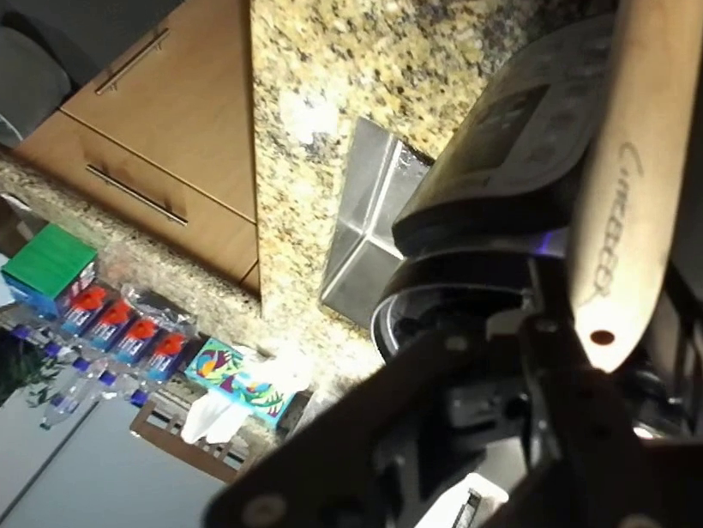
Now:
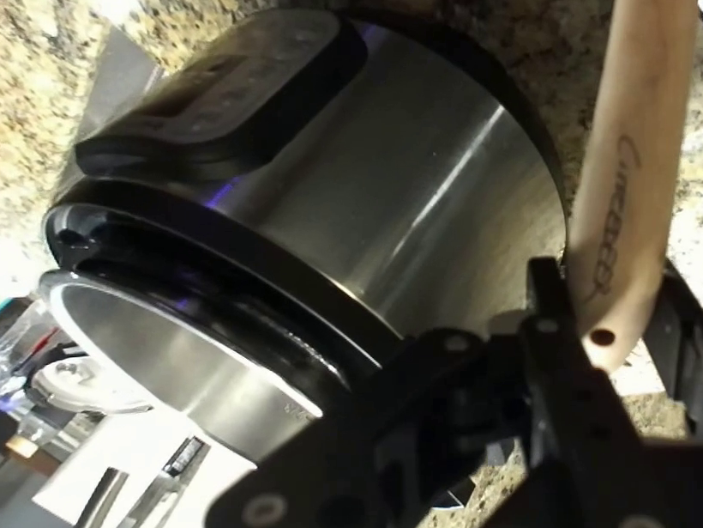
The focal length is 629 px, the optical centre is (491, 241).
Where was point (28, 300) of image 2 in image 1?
[308, 392]
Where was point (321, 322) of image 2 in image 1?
out of view
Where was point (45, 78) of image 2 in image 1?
[306, 185]
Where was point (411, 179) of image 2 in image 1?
out of view
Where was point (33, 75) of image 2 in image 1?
[295, 185]
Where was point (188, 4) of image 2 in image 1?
[431, 71]
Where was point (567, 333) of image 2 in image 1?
on the gripper
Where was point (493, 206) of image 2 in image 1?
out of view
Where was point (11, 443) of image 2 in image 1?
hidden
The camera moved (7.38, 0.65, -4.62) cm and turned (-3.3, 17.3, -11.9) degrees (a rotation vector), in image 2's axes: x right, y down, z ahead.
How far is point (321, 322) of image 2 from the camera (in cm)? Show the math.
Same point in image 1: out of view, so can't triangulate
Estimated depth ~ 23.5 cm
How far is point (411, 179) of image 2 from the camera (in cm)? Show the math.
Same point in image 1: out of view, so can't triangulate
Estimated depth ~ 28.0 cm
